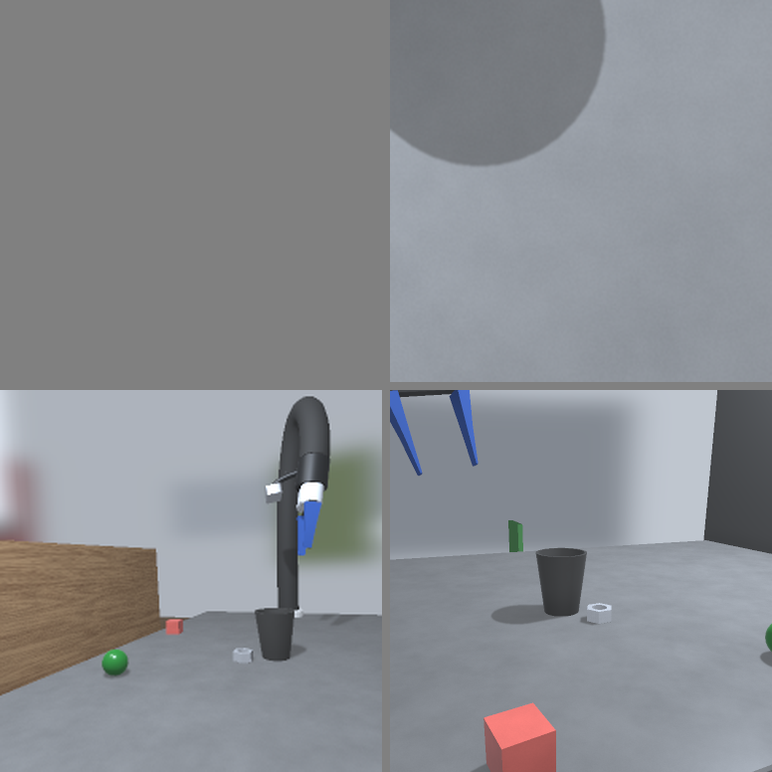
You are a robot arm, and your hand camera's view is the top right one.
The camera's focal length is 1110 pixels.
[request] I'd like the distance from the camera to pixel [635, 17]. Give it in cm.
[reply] Around 32.0 centimeters.
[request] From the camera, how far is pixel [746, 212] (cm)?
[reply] About 32.1 centimeters from the camera.
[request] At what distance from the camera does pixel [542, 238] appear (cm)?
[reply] I'd estimate 33.7 centimeters.
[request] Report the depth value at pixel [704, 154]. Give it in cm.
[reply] It's roughly 32.1 centimeters from the lens.
